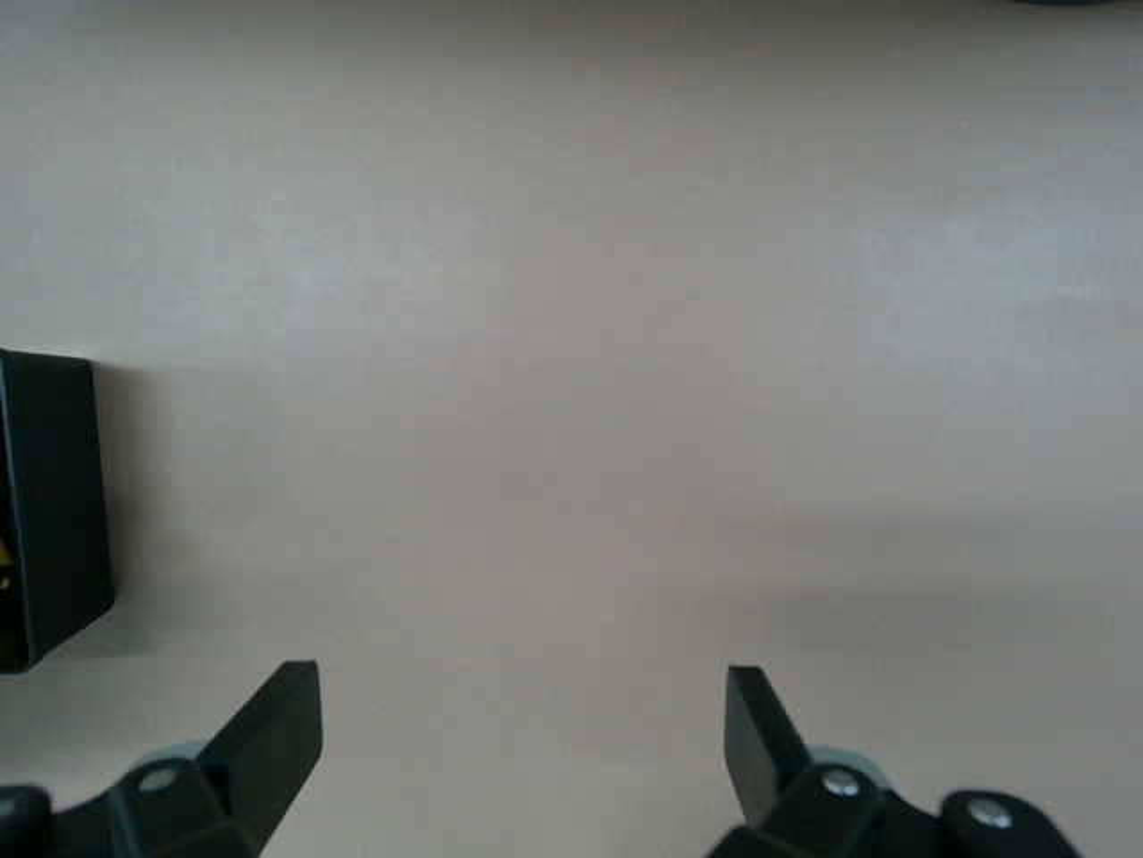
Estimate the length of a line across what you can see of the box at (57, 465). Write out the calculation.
True span: about 22.3 cm
Edge pixels: (57, 356), (57, 646)
Apparent span = 646 - 356 = 290 px
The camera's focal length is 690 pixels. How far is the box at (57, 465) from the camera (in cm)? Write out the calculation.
Distance from the camera = focal length * true span / apparent span = 690 * 22.3 / 290 = 53.1 cm
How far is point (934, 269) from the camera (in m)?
0.56
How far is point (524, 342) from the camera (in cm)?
57.2
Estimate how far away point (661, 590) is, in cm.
58.9
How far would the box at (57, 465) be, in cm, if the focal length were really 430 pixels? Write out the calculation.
Distance from the camera = focal length * true span / apparent span = 430 * 22.3 / 290 = 33.1 cm
